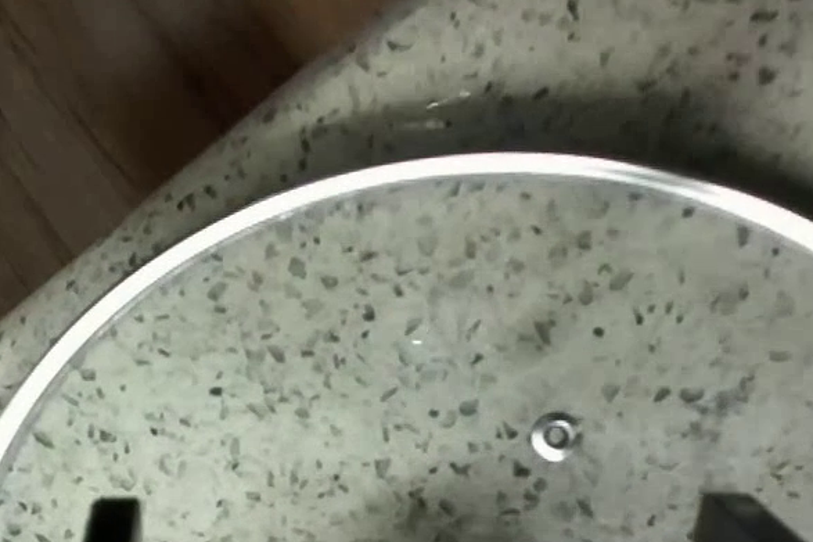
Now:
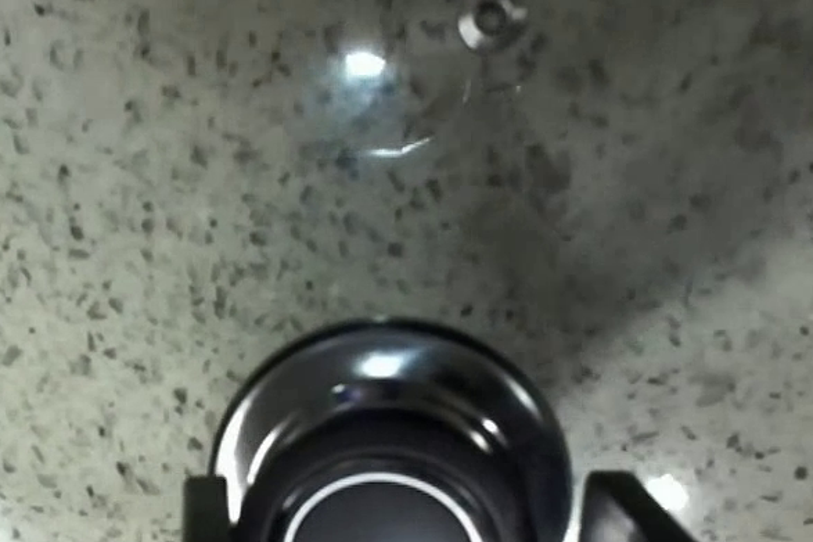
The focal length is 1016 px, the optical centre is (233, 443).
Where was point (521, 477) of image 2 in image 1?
out of view
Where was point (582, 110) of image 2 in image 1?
[573, 534]
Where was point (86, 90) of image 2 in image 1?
[187, 491]
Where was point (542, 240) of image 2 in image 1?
out of view
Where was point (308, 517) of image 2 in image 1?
out of view
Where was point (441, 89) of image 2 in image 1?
[464, 511]
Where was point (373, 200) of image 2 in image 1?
out of view
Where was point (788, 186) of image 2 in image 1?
out of view
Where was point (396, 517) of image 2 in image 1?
out of view
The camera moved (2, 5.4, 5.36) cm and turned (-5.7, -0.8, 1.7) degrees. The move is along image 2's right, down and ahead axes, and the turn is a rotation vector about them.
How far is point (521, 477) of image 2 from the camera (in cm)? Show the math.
In image 1: out of view, so can't triangulate
Depth by eye ≈ 16.0 cm
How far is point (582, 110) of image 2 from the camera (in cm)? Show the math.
In image 1: (573, 534)
Lens distortion: small
With the camera's turn undone = (573, 534) rotated by (5.7, 0.8, -1.7) degrees = (589, 423)
Disparity in y = 423 − 110 = 313 px
Pixels from centre = 423 − 443 = -20 px
Depth = (focal length × move down − pixels from centre × move ahead) / disparity = (1016 × 5.4 − (-20) × 5.36) / 313 = (5486.4 − (-107.2)) / 313 = 5593.6 / 313 = 17.9 cm
